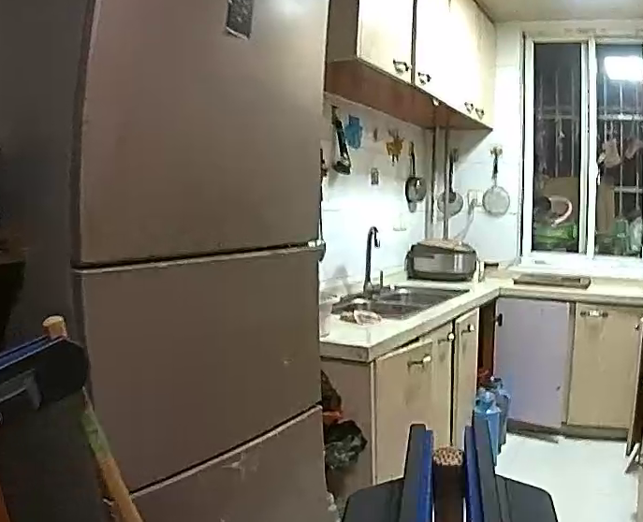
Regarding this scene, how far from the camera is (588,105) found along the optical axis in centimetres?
305.1

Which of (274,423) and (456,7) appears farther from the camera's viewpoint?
(456,7)

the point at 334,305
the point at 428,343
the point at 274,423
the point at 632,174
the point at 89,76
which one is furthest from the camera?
the point at 632,174

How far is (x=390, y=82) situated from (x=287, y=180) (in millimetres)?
1169

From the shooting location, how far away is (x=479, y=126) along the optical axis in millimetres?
3089

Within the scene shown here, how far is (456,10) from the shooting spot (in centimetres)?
254.1

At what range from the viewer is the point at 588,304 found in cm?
261.8

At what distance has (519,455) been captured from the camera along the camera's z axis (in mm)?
2575

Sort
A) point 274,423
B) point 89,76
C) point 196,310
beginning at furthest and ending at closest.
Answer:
point 274,423
point 196,310
point 89,76

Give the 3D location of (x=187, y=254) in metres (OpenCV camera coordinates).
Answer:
(-0.217, -0.011, 0.917)

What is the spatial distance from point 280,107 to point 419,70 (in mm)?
1294

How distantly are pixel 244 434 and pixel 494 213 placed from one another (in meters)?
2.59

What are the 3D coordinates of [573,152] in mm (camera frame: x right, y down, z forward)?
(1461, -657, 3133)

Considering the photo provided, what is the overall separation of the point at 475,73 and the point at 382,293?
1.28 metres

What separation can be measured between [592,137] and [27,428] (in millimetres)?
3181

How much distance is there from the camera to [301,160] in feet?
3.77

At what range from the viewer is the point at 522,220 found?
323.2 centimetres

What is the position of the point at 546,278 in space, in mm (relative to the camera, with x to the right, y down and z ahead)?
(1204, 90, 2943)

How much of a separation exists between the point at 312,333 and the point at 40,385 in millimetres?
1057

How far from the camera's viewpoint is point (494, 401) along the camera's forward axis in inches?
99.44

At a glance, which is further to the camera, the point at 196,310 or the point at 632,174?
the point at 632,174

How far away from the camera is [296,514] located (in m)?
1.16

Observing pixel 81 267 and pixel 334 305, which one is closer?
pixel 81 267
